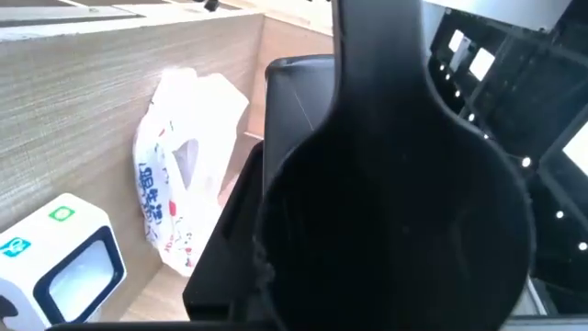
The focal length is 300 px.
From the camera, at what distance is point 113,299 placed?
1.460ft

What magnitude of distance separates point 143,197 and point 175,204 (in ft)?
0.15

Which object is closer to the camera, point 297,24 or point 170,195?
point 170,195

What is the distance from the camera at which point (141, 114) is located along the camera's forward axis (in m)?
0.40

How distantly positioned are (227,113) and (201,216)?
18.5 centimetres

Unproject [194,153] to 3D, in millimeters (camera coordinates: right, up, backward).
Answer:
(-145, 17, -441)

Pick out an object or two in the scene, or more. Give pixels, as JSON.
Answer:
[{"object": "adapter", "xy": [296, 116]}]

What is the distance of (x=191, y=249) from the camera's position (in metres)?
0.53

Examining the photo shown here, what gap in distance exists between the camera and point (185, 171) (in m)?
0.45

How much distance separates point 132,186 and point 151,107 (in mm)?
117

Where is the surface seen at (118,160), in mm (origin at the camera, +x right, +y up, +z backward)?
(-222, 5, -379)

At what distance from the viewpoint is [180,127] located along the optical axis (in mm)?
404

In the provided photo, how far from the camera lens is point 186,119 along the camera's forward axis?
1.338ft

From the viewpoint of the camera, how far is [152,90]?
1.332ft

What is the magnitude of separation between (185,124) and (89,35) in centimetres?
15.1

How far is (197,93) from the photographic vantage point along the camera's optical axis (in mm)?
433
